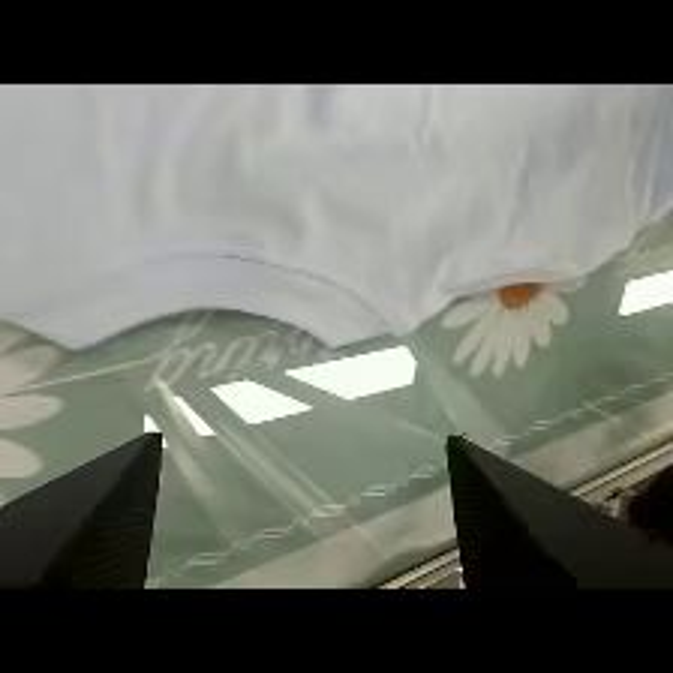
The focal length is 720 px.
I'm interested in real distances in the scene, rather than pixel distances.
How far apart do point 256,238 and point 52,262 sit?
0.083 metres

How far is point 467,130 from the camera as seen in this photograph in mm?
344

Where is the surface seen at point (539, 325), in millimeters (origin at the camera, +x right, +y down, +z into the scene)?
(137, -13, 438)

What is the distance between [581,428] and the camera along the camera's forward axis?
51.6 cm

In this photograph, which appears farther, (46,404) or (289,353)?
(289,353)

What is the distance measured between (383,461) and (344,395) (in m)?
0.058

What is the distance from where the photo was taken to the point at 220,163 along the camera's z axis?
0.907ft

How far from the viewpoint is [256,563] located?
14.46 inches

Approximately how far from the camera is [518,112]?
359mm

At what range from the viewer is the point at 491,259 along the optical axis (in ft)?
1.274

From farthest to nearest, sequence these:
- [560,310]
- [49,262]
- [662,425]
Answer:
[662,425], [560,310], [49,262]

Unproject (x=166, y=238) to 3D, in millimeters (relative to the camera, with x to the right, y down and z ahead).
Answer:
(-56, -42, 274)

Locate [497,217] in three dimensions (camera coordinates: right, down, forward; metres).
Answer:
(0.096, -0.068, 0.378)

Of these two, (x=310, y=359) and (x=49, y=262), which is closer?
(x=49, y=262)

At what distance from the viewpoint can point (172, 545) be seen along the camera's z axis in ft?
1.078

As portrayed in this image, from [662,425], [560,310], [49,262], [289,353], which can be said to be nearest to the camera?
[49,262]

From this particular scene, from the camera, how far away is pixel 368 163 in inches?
12.47

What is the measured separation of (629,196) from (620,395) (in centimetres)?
15.9

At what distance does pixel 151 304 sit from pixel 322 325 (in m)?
0.088

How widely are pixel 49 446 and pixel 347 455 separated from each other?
0.158 m

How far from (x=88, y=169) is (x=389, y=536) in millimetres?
277

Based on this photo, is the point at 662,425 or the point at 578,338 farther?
the point at 662,425

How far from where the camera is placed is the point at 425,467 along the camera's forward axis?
1.386ft
